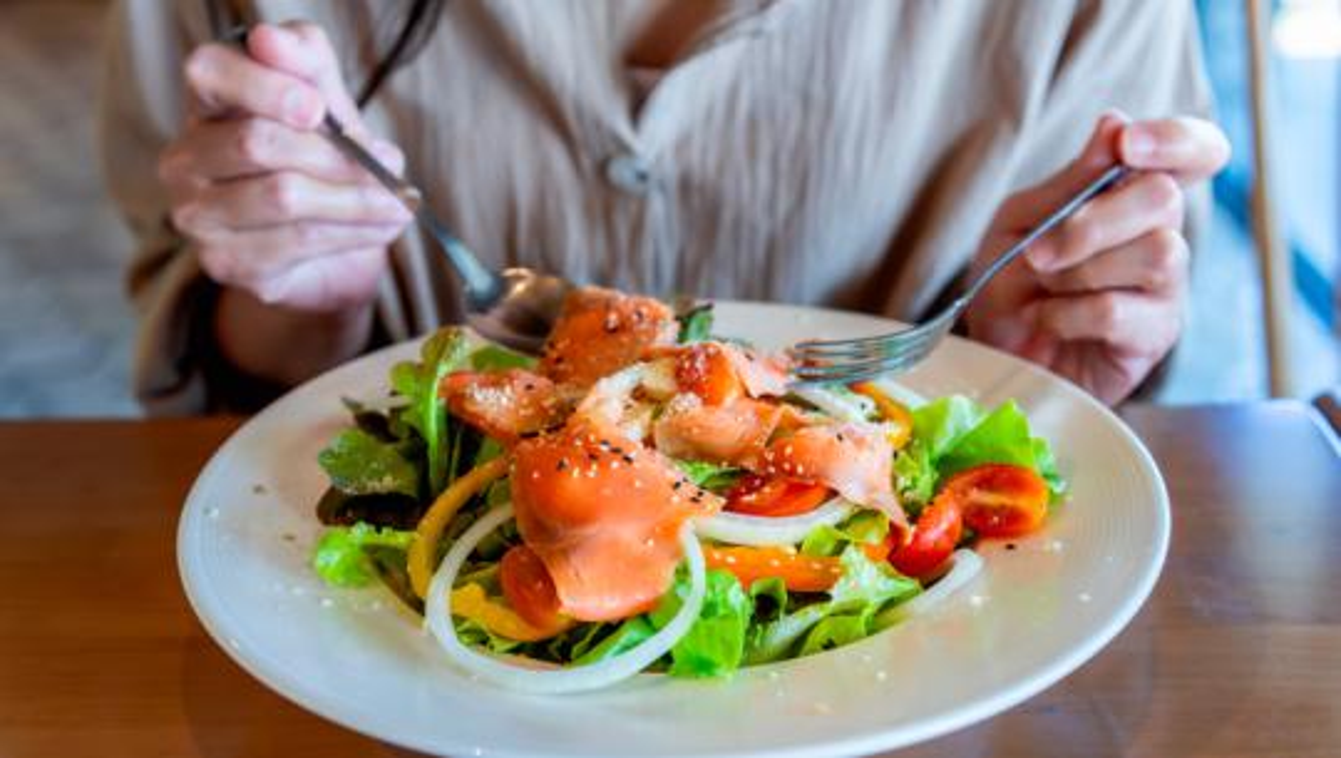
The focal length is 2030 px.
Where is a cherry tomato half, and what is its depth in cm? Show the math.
Pixel: (999, 498)
Edges: (942, 490), (1046, 508)
Apparent size = √((1046 − 942)² + (508 − 490)²) = 106 px
True size ≈ 3.0 cm
Distance = focal length × true size / apparent size = 2030 × 3.0 / 106 = 57.5 cm
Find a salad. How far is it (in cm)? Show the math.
Pixel: (664, 498)
Edges: (321, 505), (1059, 490)
Apparent size = √((1059 − 321)² + (505 − 490)²) = 738 px
True size ≈ 20.7 cm
Distance = focal length × true size / apparent size = 2030 × 20.7 / 738 = 56.9 cm
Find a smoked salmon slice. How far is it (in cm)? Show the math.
Pixel: (602, 518)
Edges: (557, 433), (651, 607)
Apparent size = √((651 − 557)² + (607 − 433)²) = 198 px
True size ≈ 5.2 cm
Distance = focal length × true size / apparent size = 2030 × 5.2 / 198 = 53.3 cm
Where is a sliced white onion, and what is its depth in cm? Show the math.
Pixel: (552, 674)
Edges: (425, 617), (684, 632)
Apparent size = √((684 − 425)² + (632 − 617)²) = 259 px
True size ≈ 6.6 cm
Distance = focal length × true size / apparent size = 2030 × 6.6 / 259 = 51.7 cm
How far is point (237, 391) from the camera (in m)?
0.832
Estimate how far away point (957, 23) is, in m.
0.772
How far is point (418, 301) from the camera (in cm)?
82.4
